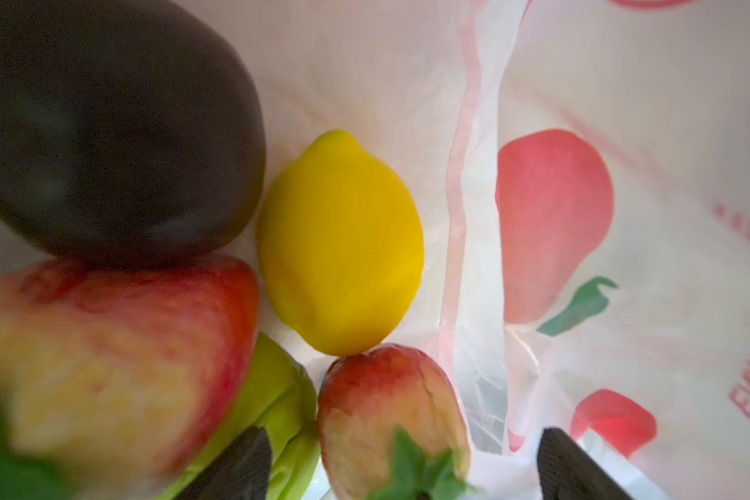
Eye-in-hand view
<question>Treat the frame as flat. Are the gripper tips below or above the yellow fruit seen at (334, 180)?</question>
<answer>In the frame, the gripper tips are below the yellow fruit seen at (334, 180).</answer>
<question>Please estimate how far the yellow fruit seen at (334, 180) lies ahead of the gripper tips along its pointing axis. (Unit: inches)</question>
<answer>I'd say 1.8 inches.</answer>
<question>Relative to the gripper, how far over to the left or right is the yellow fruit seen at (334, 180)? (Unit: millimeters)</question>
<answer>It's 24 millimeters to the left.</answer>
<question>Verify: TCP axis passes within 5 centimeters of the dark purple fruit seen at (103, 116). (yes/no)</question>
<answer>no</answer>
